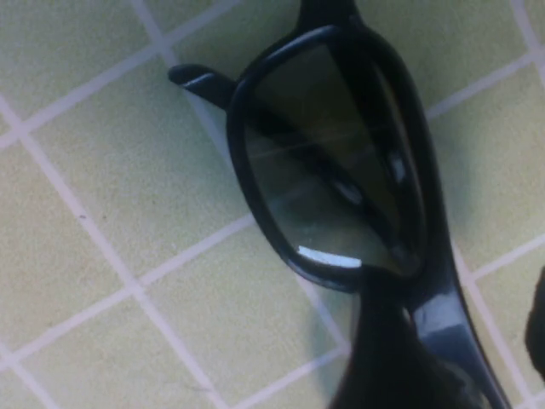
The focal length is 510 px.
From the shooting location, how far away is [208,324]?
0.480ft

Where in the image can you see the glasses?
[333, 170]

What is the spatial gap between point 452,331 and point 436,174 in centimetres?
4.5

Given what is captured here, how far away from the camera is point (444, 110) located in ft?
0.453

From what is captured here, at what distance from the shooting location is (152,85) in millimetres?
129

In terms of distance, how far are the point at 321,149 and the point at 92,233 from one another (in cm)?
6.4

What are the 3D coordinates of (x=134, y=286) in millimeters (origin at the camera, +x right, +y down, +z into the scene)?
(-37, 19, 142)

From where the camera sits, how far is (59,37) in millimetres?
125

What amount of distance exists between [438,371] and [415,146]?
73mm

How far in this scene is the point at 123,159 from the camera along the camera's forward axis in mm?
133

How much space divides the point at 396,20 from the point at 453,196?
50 mm

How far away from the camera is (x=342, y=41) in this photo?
0.126 m

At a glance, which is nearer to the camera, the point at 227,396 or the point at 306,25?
the point at 306,25

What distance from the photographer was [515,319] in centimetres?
15.6

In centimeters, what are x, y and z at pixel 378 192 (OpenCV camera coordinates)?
(2.9, -0.6, 13.8)

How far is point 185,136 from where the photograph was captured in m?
0.133
